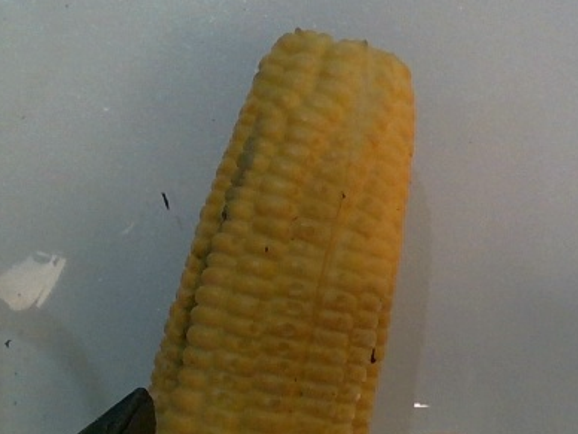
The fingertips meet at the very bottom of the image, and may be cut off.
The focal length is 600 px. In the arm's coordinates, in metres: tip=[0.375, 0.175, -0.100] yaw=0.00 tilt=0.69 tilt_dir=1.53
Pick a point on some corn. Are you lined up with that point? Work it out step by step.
Corn: at (282, 349)
Spot straight below the gripper: (380, 408)
Error right in the image ≈ -0.020 m
Error up in the image ≈ 0.012 m
Image right, in the arm's axes = (cos(yaw), sin(yaw)) = (cos(0.00), sin(0.00)) = (1.000, 0.000)
Image up, in the arm's axes = (-sin(yaw), cos(yaw)) = (0.000, 1.000)
Move = error right · image right + error up · image up = -0.020 · (1.000, 0.000) + 0.012 · (0.000, 1.000) = (-0.020, 0.012) m
New position = tip + move = (0.375, 0.175) + (-0.020, 0.012) = (0.355, 0.187) m
Length of the move = √((-0.020)² + 0.012²) = 0.023 m
Lined up (within 0.02 m)? 0.023 ≥ 0.02, so no
